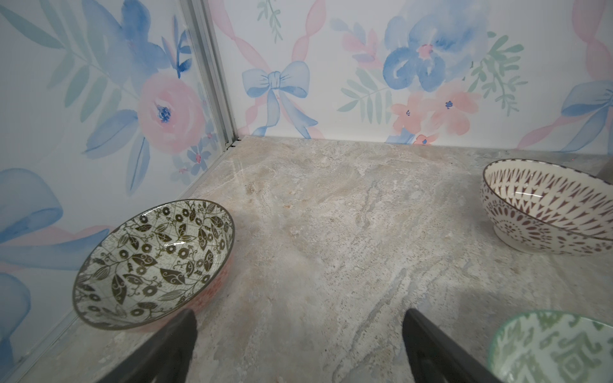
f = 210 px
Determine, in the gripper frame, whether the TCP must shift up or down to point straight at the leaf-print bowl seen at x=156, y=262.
Down

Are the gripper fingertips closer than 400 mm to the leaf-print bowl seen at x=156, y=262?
Yes

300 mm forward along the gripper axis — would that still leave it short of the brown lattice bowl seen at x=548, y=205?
No

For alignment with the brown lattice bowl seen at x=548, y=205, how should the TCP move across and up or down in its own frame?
Right by 275 mm, down by 26 mm

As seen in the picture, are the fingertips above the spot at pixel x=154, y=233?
No

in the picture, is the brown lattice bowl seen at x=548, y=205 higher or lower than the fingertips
Higher

